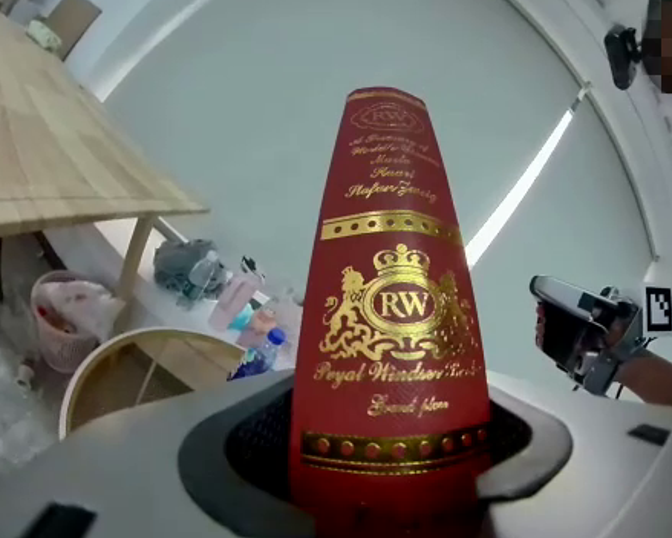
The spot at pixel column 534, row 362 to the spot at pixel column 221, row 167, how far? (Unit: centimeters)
I get 193.1 centimeters.

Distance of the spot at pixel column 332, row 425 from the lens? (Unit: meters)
It's about 0.070 meters away.

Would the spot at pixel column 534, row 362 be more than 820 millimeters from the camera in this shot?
yes

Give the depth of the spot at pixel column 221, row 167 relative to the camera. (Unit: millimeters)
Approximately 823 millimeters.

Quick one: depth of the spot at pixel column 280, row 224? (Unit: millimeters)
Approximately 885 millimeters.

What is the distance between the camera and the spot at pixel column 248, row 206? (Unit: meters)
It's 0.865 meters away.

